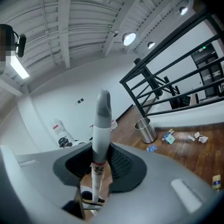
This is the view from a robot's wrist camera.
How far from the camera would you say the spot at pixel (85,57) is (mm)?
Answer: 2138 mm
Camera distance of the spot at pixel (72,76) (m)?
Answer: 1.873 m
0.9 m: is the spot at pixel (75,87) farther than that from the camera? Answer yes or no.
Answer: yes
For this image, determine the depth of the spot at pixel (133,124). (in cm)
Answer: 161.2 cm
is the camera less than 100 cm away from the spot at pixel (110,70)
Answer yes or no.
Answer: no
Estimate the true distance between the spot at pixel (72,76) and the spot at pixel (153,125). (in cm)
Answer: 266.0 cm
